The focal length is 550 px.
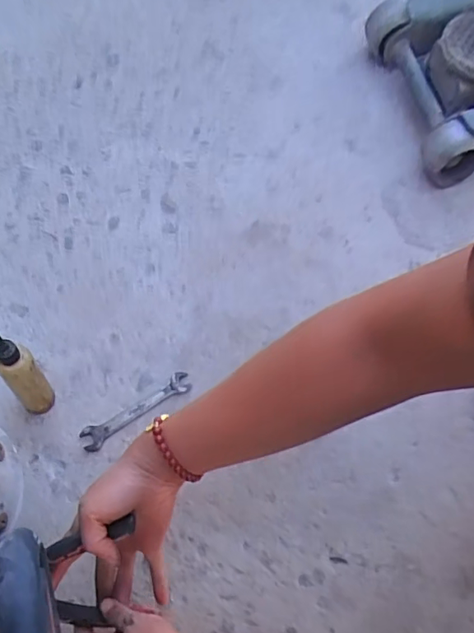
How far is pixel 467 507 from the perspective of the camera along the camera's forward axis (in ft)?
1.95

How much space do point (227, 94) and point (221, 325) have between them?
1.155 feet

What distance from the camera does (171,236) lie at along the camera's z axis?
0.75 meters

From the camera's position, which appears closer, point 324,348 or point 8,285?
point 324,348

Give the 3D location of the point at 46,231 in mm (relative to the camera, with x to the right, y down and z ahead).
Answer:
(-253, -105, 745)

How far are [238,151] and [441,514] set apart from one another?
0.53m

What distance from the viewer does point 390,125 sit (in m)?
0.84

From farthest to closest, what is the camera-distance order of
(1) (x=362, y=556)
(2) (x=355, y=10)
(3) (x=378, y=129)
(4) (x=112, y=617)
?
1. (2) (x=355, y=10)
2. (3) (x=378, y=129)
3. (1) (x=362, y=556)
4. (4) (x=112, y=617)

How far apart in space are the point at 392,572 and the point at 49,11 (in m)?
0.92

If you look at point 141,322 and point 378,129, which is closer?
point 141,322

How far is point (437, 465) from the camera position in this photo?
61.7 cm

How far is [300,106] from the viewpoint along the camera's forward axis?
2.879ft

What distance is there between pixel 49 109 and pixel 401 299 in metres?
0.66

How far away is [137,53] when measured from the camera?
2.934 feet

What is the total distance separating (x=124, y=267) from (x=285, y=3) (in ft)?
1.60

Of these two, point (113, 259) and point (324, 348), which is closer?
point (324, 348)

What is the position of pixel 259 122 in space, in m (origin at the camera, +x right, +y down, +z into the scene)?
(0.024, -0.252, 0.853)

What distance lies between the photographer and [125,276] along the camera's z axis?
2.337 feet

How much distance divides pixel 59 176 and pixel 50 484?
0.43 m

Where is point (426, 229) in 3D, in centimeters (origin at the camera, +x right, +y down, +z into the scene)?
(23.3, -9.7, 77.4)

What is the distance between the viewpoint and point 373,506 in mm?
590

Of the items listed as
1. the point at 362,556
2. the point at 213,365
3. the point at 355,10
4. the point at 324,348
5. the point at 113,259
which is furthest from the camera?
the point at 355,10

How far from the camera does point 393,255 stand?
2.495ft
